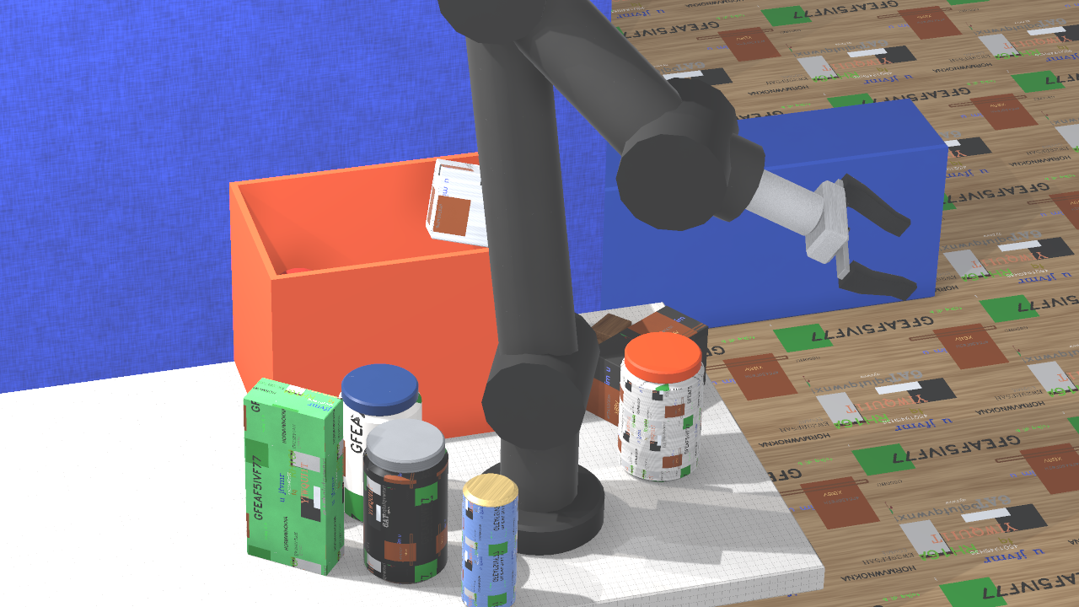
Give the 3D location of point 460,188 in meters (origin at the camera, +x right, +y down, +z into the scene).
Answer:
(-0.080, -0.117, 3.618)

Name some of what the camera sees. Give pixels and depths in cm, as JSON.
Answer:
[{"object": "can", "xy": [489, 541], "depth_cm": 338.6}]

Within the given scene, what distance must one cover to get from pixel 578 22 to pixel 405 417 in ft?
1.592

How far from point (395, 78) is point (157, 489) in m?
0.622

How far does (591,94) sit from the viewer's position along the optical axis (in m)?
3.231

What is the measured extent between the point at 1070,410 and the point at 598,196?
143.5cm

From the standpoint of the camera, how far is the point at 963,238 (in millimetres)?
5767

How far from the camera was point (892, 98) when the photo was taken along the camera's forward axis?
6167mm

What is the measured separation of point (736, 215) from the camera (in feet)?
10.718

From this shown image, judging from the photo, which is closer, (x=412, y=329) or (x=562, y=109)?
(x=412, y=329)

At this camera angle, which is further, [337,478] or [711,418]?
[711,418]

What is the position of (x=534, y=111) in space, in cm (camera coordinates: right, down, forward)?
(-0.4, -17.8, 329.6)

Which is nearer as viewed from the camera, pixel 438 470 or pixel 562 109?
pixel 438 470

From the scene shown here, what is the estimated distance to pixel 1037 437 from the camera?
5.276 meters

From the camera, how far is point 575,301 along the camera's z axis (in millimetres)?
4207

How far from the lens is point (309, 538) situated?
136.49 inches

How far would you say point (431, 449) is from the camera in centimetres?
341.3

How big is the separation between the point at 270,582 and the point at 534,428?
0.982 ft
